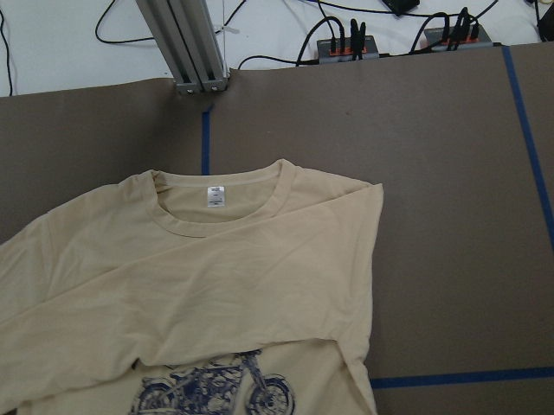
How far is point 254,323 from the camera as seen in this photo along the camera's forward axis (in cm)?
44.2

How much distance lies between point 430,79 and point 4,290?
59.0cm

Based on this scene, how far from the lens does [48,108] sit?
0.549m

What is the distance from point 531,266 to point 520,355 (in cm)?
9.7

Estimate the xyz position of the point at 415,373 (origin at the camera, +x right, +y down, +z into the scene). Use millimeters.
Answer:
(144, 176, 418)

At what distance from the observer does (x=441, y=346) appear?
424 mm

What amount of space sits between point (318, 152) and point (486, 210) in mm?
208

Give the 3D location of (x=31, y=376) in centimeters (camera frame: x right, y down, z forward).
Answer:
(-27.3, 18.9, 44.1)

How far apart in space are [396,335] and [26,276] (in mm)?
435

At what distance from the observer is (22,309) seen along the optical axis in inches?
18.37

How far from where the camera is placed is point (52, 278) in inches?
18.69

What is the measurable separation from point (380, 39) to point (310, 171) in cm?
32.1

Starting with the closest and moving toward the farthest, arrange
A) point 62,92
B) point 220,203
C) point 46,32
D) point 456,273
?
point 456,273
point 220,203
point 62,92
point 46,32

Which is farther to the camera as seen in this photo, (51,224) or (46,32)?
(46,32)

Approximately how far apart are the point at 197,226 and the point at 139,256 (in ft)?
0.252

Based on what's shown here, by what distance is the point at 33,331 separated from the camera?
0.457 meters

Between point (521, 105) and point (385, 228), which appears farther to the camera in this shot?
point (521, 105)

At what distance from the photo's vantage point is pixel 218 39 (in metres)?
0.696

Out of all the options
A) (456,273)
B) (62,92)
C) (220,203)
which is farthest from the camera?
(62,92)

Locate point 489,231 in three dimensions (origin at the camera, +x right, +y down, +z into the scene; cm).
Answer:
(24.2, 2.9, 45.8)

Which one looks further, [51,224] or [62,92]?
[62,92]

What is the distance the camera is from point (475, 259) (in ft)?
1.474

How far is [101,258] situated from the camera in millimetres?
479
